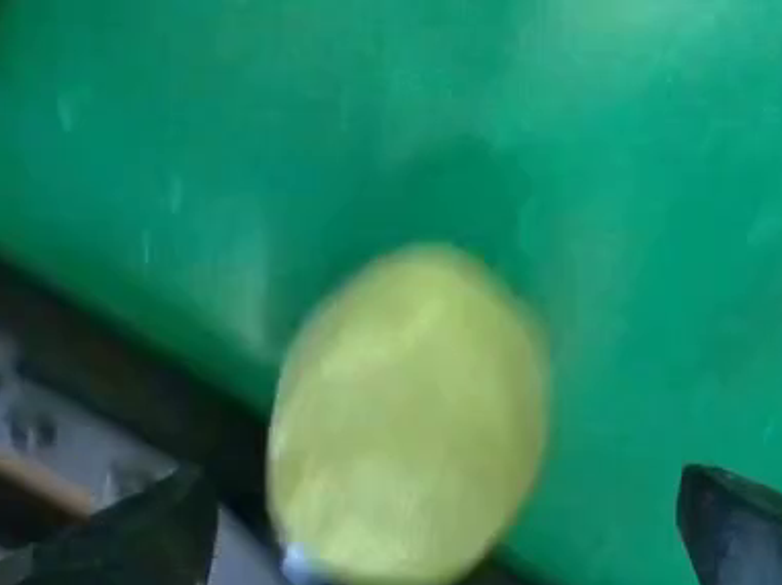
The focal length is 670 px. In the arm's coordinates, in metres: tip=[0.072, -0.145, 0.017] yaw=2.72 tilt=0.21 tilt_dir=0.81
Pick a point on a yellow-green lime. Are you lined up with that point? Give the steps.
Yellow-green lime: pixel (407, 419)
Going straight down, the gripper lands at: (452, 491)
Gap right in the picture ≈ -0.007 m
Gap up in the picture ≈ 0.016 m
Picture right, in the arm's axes = (cos(yaw), sin(yaw)) = (cos(2.72), sin(2.72)) = (-0.912, 0.409)
Picture up, in the arm's axes = (-sin(yaw), cos(yaw)) = (-0.409, -0.912)
Move = gap right × picture right + gap up × picture up = -0.007 × (-0.912, 0.409) + 0.016 × (-0.409, -0.912) = (0.000, -0.017) m
Target = tip + move = (0.072, -0.145) + (0.000, -0.017) = (0.072, -0.162) m
Length of the move = √(0.000² + (-0.017)²) = 0.017 m
Lined up (within 0.02 m)? 0.017 < 0.02, so yes
